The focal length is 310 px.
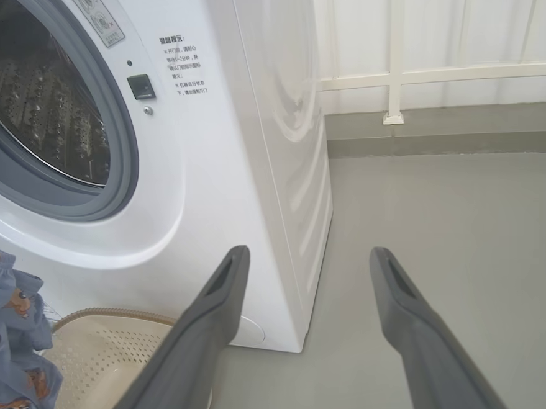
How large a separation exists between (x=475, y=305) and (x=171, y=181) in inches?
22.15

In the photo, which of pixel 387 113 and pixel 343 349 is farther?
pixel 387 113

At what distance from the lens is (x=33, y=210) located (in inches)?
19.03

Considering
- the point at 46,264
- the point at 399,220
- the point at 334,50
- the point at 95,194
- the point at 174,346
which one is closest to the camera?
the point at 174,346

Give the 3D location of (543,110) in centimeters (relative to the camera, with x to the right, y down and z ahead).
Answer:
(92.0, -32.7, 97.1)

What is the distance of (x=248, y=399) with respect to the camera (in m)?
0.485

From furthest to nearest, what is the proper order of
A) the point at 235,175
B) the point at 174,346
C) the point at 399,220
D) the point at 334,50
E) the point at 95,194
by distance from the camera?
the point at 334,50 > the point at 399,220 > the point at 95,194 > the point at 235,175 > the point at 174,346

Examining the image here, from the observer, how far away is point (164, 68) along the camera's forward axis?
278 mm

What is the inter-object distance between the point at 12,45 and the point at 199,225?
543 millimetres

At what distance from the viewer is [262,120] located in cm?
33.6

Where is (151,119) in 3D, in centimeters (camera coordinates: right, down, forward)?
(-12.4, -8.7, 33.4)

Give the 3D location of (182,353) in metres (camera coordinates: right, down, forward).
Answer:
(-0.020, 0.033, 0.066)

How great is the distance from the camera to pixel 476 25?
3.025ft

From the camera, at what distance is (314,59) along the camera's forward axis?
0.608 metres

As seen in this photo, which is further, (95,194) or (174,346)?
(95,194)

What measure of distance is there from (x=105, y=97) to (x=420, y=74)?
1022mm

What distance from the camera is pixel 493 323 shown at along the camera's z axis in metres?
0.488

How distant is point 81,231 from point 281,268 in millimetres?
315

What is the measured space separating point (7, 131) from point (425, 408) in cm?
66.9

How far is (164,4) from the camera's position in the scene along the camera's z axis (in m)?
0.250

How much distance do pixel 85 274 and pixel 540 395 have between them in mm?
732

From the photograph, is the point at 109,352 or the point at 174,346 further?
the point at 109,352

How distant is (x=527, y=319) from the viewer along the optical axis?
0.479 metres
